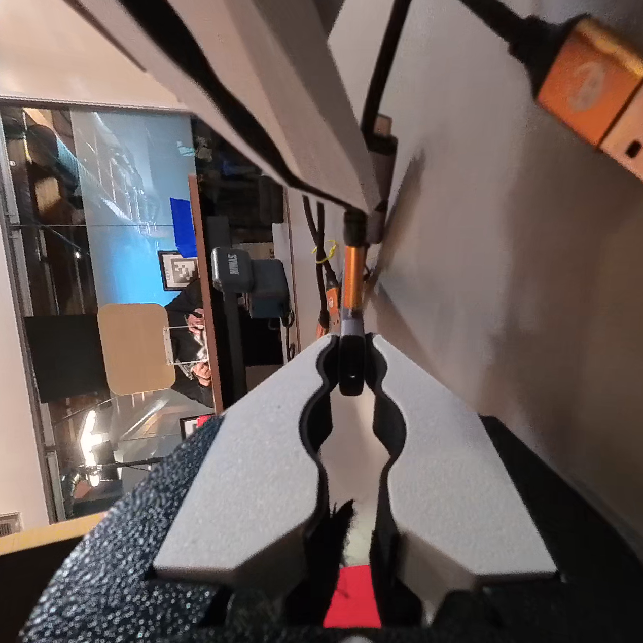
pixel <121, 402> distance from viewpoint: 3720 mm
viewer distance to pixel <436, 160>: 154 mm
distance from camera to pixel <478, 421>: 89 mm
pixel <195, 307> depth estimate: 2266 mm
